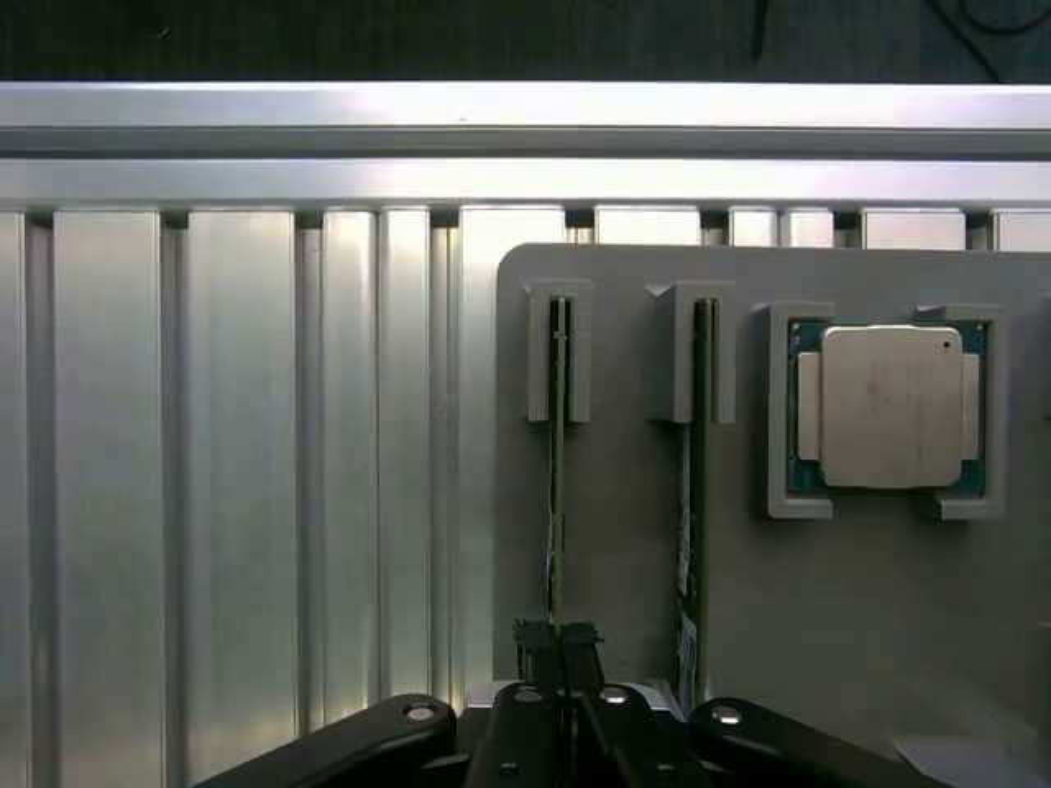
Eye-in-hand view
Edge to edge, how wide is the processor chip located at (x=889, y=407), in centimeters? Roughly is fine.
Close to 5 cm.
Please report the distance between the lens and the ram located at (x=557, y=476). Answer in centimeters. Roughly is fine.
Somewhere near 16 cm.
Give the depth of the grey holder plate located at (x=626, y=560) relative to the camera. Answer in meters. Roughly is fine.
Close to 0.18 m.
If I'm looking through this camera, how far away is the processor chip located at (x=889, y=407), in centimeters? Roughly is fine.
It's about 17 cm away.
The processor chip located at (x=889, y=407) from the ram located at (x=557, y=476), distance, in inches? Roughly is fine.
Somewhere around 4 in.
